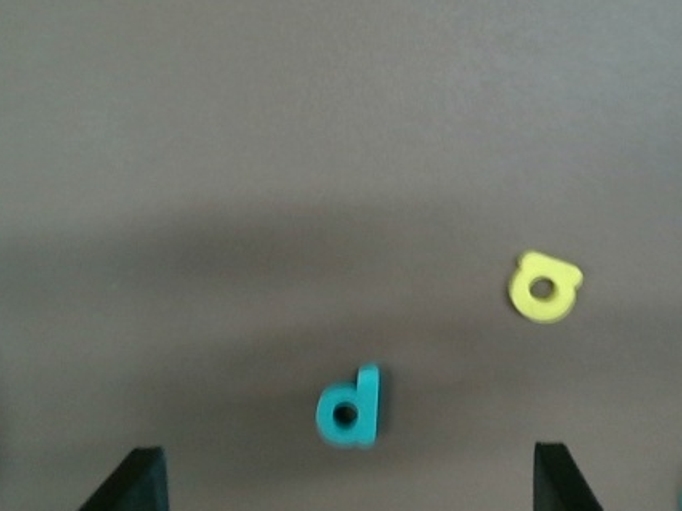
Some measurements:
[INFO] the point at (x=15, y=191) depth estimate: 252 mm
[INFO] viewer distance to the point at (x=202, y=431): 266 mm
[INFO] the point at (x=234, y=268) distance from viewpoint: 252 mm
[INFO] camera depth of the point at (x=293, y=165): 243 mm
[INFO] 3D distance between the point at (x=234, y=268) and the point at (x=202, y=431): 71 mm
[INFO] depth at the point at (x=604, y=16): 223 mm
